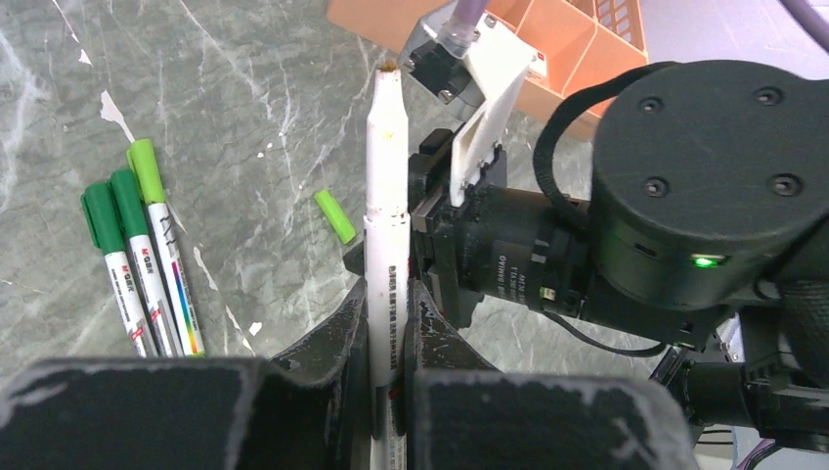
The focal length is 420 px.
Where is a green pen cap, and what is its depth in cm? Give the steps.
Location: (139, 154)
Edges: (137, 140), (153, 203)
Size in the image = sqrt((153 - 137)^2 + (203 - 140)^2) = 65 px
Real size: about 4.0 cm
Distance from the camera = focal length * real size / size in the image = 420 * 4.0 / 65 = 25.8 cm
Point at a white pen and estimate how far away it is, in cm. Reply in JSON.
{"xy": [387, 129], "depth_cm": 8.0}
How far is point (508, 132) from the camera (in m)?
0.44
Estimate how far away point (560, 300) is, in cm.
18.9
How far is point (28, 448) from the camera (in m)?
0.03
